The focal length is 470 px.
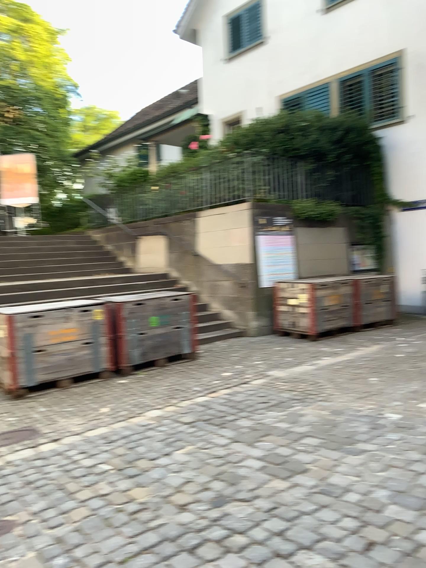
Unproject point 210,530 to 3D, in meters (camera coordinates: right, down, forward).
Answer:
(-0.01, 1.27, 2.38)

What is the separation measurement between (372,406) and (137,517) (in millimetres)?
2366

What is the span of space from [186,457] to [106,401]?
1840 millimetres

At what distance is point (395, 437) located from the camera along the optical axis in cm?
337

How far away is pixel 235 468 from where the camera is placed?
10.1 ft

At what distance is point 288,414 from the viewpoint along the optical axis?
4.05 meters

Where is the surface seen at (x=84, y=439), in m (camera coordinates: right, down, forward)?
(-1.05, 1.32, 3.87)

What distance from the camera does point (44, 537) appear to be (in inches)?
97.4

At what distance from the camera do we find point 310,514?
243 cm

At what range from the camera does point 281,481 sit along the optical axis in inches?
112

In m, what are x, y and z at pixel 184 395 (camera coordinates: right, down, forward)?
(-0.29, 1.23, 4.96)

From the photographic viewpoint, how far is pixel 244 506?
259 centimetres

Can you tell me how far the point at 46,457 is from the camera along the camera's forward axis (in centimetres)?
355

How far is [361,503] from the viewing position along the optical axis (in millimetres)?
2500
